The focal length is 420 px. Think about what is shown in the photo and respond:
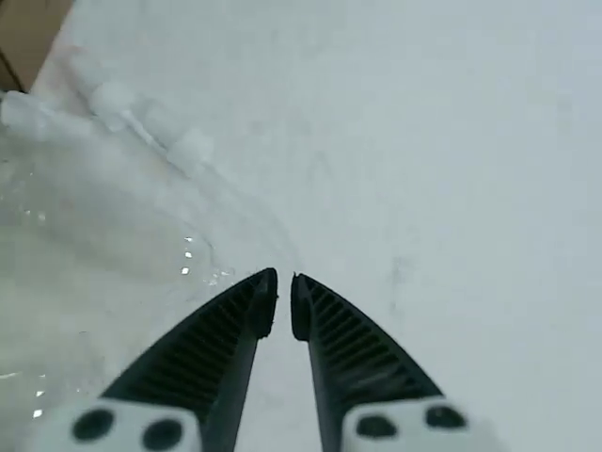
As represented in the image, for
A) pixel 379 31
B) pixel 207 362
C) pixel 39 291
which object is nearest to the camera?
pixel 207 362

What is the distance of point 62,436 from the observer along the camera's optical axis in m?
0.07

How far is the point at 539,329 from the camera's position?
313 millimetres

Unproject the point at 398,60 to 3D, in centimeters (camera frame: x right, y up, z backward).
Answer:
(6.9, 12.9, -33.1)

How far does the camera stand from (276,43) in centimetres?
30.0

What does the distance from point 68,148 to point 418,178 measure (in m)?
0.23

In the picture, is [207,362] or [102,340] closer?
[207,362]

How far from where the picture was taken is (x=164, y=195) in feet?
0.81

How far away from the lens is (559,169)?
357mm

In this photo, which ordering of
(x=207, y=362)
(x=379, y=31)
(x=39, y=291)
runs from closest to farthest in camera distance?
(x=207, y=362) < (x=39, y=291) < (x=379, y=31)

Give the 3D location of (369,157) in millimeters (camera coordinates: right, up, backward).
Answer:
(42, 49, -301)

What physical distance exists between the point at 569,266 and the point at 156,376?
1.124 feet

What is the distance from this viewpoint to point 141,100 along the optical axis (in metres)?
0.26

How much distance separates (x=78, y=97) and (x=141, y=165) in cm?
5.3

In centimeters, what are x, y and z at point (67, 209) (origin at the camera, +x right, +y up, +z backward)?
(-12.8, 0.9, -22.5)

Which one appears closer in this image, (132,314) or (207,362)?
(207,362)

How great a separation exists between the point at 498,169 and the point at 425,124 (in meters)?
0.07

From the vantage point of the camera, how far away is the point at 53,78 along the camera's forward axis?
0.24 m

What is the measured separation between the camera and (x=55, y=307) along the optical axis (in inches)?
8.43

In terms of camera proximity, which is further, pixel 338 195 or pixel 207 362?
pixel 338 195

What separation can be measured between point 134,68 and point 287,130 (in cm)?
10.1

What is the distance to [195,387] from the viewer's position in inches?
3.46

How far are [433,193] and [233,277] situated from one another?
15.9 cm
